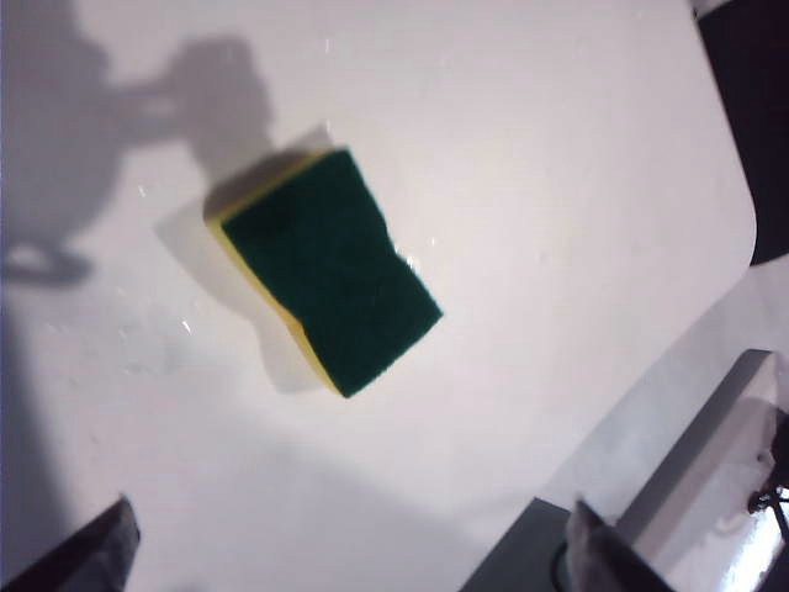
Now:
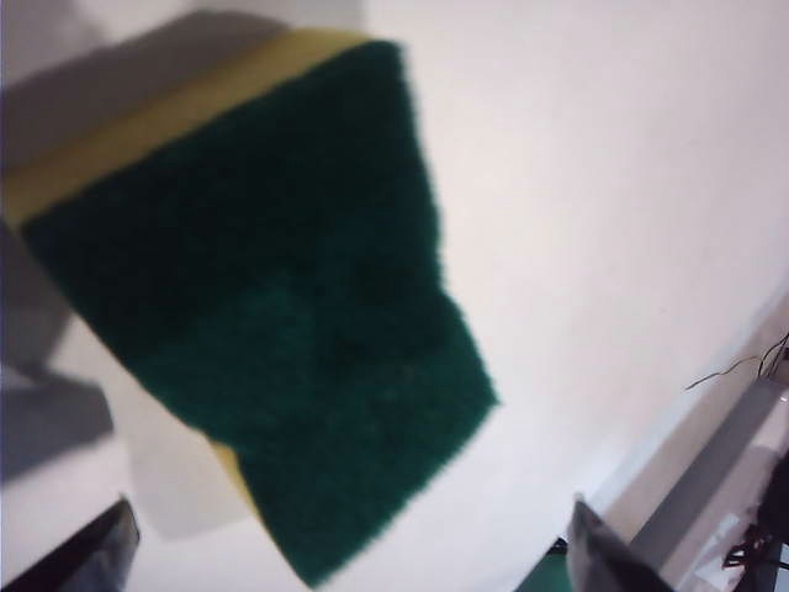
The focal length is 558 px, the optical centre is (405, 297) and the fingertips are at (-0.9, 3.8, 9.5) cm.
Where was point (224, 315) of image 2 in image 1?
[290, 254]
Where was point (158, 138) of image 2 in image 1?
[260, 195]
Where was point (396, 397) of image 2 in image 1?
[376, 302]
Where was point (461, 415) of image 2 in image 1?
[416, 315]
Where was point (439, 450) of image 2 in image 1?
[406, 333]
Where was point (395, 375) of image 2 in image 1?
[374, 291]
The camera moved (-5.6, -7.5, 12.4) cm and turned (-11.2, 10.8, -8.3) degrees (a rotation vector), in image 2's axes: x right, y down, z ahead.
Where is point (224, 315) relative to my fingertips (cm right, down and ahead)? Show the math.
Same point in image 1: (290, 254)
Lens distortion: small
With the camera's turn undone = (290, 254) rotated by (11.2, -10.8, 8.3) degrees = (184, 109)
Shift in y = 109 - 315 = -206 px
Pixels from centre = 109 - 297 = -188 px
Depth = (focal length × move down - pixels from centre × move ahead) / shift = (558 × (-7.5) - (-188) × 12.4) / (-206) = (-4185 - (-2331.2)) / (-206) = -1853.8 / (-206) = 9.0 cm
Right of the camera = (x - centre x) × depth / focal length = (224 - 405) × 9.0 / 558 = -2.9 cm
Down from the camera = (y - centre y) × depth / focal length = (315 - 297) × 9.0 / 558 = 0.3 cm
Offset = (right, down, depth) - fingertips = (-2.9, 0.3, 9.0) - (-0.9, 3.8, 9.5) = (-2.0, -3.5, -0.5) cm
Is that point where the fingertips would close? no
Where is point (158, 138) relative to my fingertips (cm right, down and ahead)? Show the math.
Same point in image 1: (260, 195)
Lens distortion: small
With the camera's turn undone = (260, 195) rotated by (11.2, -10.8, 8.3) degrees = (154, 33)
Shift in y = 33 - 138 = -105 px
Pixels from centre = 33 - 297 = -264 px
Depth = (focal length × move down - pixels from centre × move ahead) / shift = (558 × (-7.5) - (-264) × 12.4) / (-105) = (-4185 - (-3273.6)) / (-105) = -911.4 / (-105) = 8.7 cm
Right of the camera = (x - centre x) × depth / focal length = (158 - 405) × 8.7 / 558 = -3.9 cm
Down from the camera = (y - centre y) × depth / focal length = (138 - 297) × 8.7 / 558 = -2.5 cm
Offset = (right, down, depth) - fingertips = (-3.9, -2.5, 8.7) - (-0.9, 3.8, 9.5) = (-3.0, -6.3, -0.8) cm
Is that point where the fingertips would close? no
